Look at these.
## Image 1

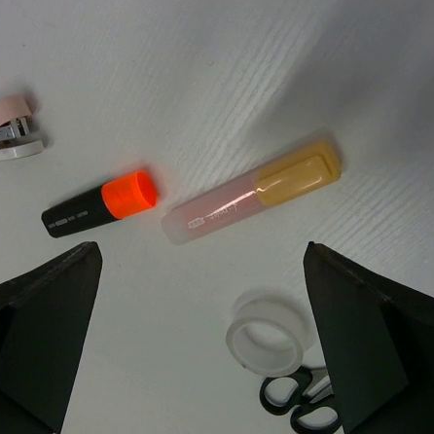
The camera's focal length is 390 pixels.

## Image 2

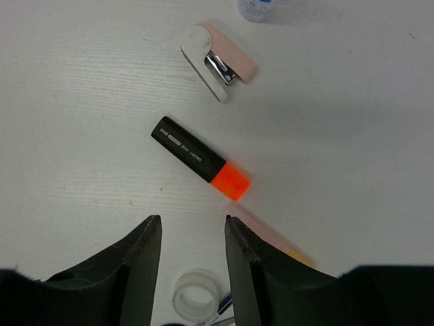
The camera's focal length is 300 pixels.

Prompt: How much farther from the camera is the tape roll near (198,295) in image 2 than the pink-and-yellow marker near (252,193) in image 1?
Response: 11.3 cm.

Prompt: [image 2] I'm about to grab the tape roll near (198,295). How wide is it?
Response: 5.5 cm.

